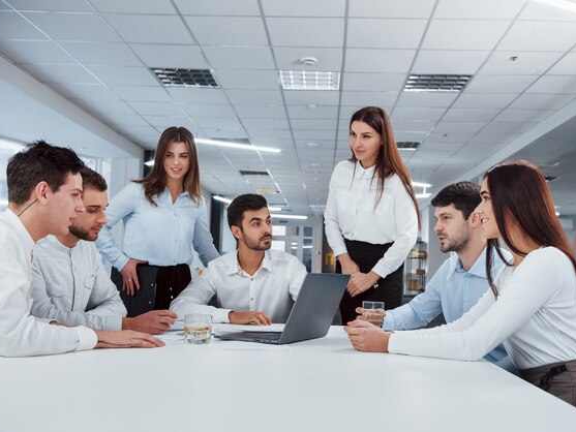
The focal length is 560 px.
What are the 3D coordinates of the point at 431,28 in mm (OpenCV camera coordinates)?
(1204, -1573, 4696)

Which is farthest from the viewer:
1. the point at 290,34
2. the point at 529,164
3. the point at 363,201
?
the point at 290,34

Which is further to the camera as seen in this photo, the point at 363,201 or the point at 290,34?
the point at 290,34

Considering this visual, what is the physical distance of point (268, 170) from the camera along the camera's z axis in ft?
38.7

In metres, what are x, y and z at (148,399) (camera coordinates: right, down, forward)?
(-0.24, 0.32, 0.96)

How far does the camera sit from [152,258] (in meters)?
2.87

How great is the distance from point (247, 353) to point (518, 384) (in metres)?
0.65

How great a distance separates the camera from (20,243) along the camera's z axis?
1.51 m

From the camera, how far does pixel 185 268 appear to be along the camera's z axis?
116 inches

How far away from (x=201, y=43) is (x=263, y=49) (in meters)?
0.58

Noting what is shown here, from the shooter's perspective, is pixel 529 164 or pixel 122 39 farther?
pixel 122 39

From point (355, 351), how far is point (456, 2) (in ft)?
11.5

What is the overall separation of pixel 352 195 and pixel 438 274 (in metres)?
0.53

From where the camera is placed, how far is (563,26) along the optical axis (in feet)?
15.1

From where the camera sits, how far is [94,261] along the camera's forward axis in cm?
235

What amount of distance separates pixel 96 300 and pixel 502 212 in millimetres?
1617

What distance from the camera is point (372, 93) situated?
645 centimetres

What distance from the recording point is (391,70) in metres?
5.70

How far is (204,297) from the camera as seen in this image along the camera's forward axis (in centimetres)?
249

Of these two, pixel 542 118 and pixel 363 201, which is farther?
pixel 542 118

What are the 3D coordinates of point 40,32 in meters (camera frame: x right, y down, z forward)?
(-2.26, -1.68, 5.03)

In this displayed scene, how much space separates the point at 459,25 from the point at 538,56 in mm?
1107

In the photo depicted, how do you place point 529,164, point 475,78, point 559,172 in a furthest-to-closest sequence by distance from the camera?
1. point 559,172
2. point 475,78
3. point 529,164
